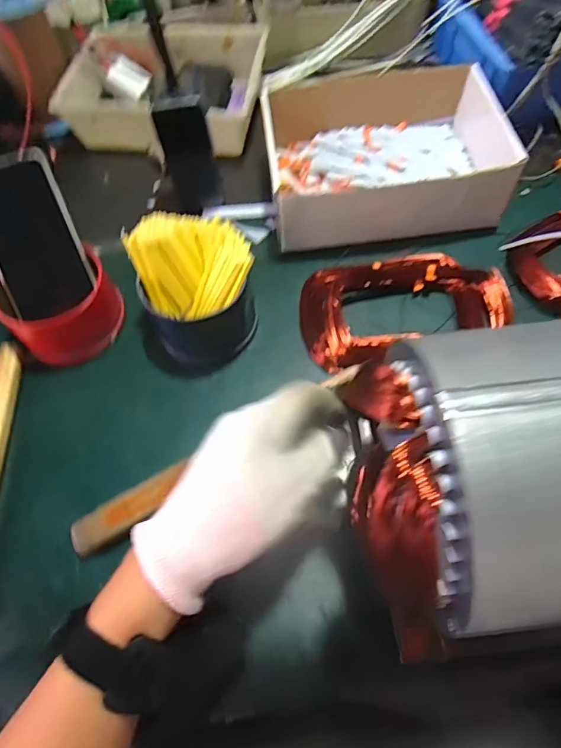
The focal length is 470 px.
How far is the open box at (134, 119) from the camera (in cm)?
60.5
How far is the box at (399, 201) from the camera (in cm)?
51.0
